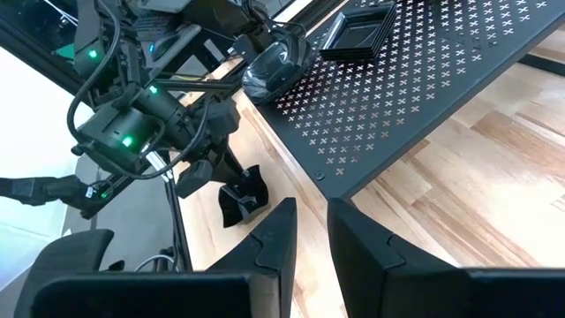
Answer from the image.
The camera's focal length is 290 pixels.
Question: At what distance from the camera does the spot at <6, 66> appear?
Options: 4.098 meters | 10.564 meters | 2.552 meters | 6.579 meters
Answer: 2.552 meters

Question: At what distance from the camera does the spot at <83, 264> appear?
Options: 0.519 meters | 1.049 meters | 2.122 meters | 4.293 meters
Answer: 1.049 meters

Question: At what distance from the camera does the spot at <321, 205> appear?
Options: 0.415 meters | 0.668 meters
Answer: 0.415 meters

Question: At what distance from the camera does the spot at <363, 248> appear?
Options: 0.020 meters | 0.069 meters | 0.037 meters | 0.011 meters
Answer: 0.069 meters

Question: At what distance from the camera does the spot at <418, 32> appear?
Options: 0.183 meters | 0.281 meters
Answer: 0.281 meters

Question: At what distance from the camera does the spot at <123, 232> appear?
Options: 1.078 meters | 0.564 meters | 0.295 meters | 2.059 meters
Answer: 2.059 meters

